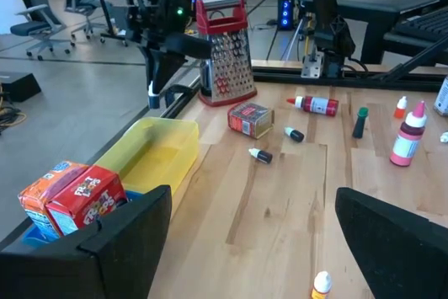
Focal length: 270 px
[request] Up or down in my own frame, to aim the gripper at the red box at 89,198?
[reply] Down
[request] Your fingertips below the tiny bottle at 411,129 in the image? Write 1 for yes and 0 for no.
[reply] 1
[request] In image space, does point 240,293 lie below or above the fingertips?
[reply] Below
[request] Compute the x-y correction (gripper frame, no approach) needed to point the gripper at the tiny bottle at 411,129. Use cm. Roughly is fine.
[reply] Right: 25cm, down: 5cm
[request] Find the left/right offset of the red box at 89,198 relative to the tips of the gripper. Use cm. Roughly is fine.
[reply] Left: 17cm
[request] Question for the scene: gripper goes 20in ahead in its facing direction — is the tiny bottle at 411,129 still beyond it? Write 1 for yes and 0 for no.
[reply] 0
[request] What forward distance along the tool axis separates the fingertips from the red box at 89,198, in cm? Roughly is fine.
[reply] 17cm
